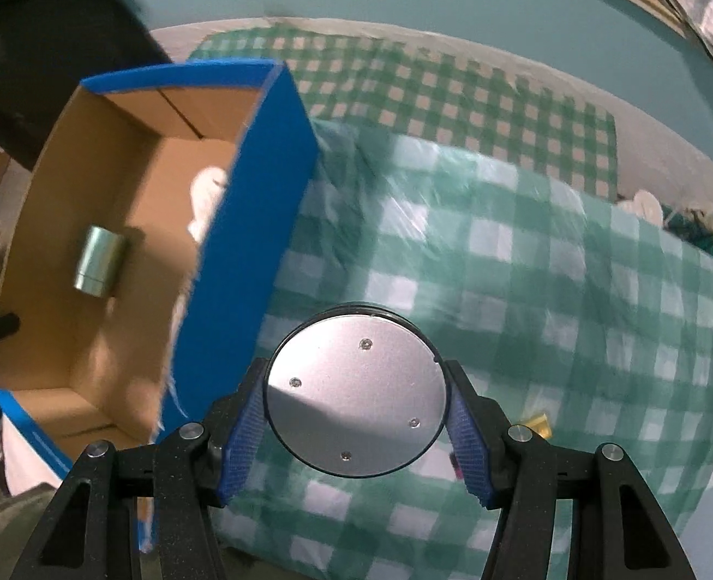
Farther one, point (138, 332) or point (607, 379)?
point (138, 332)
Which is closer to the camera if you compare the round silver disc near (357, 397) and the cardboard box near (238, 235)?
round silver disc
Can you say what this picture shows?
A gripper with a round silver plate between its fingers is above a green and white checked cloth, beside an open cardboard box with blue edges that has a small metallic cylinder in it.
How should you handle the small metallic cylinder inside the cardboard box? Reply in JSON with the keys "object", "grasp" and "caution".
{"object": "small metallic cylinder", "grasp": "reach in through the open top of the box and close the fingers across its curved sides", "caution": "avoid bumping the box walls, and grip firmly because the smooth surface may slip or roll"}
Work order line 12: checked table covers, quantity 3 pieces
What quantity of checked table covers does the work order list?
3 pieces
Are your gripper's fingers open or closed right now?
Open, spread apart
